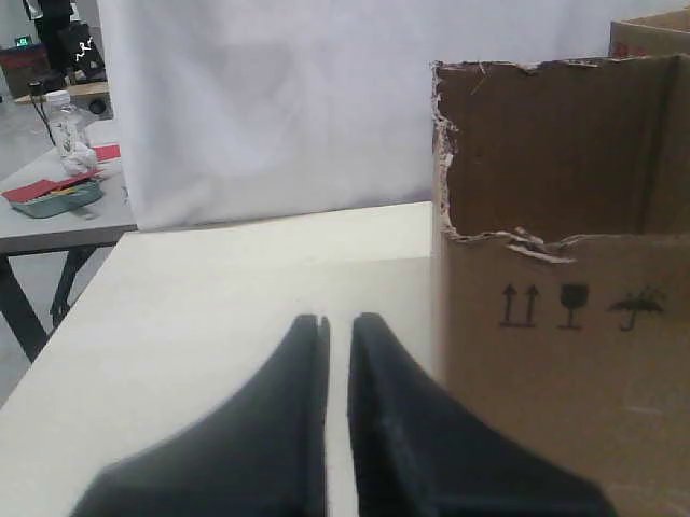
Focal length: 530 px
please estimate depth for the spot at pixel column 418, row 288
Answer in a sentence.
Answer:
That's 51.2 cm.
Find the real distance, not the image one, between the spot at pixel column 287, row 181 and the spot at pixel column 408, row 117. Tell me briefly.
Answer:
Best guess: 17.0 cm.
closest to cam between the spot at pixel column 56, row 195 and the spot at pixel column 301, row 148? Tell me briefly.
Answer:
The spot at pixel column 301, row 148.
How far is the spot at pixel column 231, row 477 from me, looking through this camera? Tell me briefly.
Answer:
5.4 cm from the camera.
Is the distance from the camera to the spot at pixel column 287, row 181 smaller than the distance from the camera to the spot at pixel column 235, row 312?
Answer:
No.
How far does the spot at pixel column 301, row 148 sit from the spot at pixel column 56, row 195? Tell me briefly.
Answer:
Best guess: 46.0 cm.
